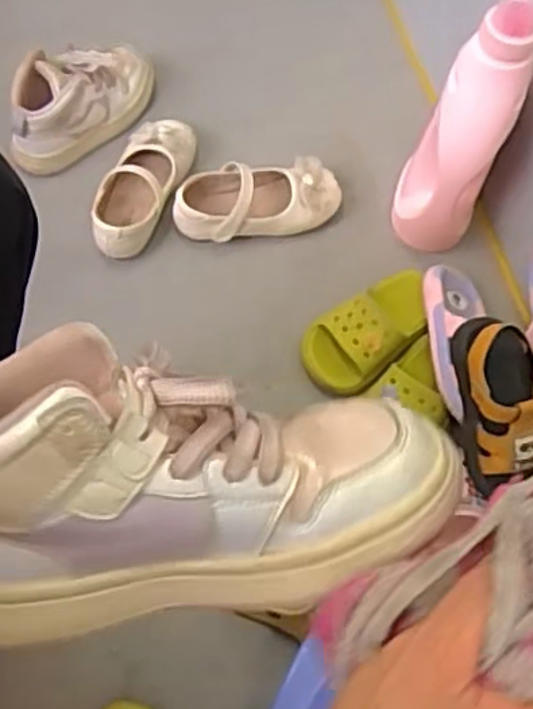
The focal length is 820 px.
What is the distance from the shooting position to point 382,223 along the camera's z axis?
916 mm

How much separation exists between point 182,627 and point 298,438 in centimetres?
47.1

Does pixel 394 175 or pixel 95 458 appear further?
pixel 394 175

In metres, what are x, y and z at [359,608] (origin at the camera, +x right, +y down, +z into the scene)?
(0.030, 0.084, 0.279)

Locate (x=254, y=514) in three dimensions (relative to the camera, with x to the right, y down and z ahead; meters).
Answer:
(-0.005, 0.056, 0.294)

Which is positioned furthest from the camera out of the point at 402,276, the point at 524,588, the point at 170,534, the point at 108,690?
the point at 402,276

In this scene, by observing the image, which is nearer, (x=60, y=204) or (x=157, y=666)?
(x=157, y=666)

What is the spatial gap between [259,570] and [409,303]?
1.999 ft

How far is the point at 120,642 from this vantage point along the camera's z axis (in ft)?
2.373

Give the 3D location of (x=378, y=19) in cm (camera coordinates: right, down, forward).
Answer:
(14.7, -44.7, 108.2)

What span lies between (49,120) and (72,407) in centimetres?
67.7

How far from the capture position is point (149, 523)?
290mm

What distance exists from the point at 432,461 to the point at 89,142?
28.12 inches

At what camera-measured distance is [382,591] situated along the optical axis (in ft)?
0.908

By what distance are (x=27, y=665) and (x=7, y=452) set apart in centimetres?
51.2

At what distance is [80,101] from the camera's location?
875mm

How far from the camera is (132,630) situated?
0.727 m

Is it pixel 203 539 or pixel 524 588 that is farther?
pixel 203 539

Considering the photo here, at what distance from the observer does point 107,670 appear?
0.710 metres

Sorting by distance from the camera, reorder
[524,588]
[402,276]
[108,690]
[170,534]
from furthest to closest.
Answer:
[402,276], [108,690], [170,534], [524,588]

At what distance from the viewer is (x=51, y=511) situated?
27.9 cm

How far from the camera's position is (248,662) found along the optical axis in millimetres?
714

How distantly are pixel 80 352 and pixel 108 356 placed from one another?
11 millimetres
